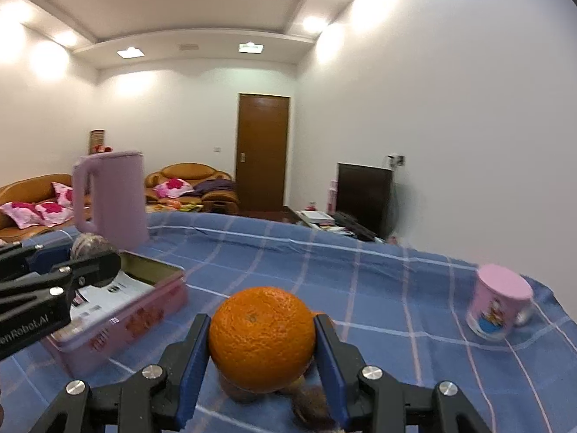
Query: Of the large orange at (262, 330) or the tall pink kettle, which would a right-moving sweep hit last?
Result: the large orange
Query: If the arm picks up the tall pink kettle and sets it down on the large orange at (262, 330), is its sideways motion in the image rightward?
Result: yes
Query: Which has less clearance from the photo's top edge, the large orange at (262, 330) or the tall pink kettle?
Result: the tall pink kettle
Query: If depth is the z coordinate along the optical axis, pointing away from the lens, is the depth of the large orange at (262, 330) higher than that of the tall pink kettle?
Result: no
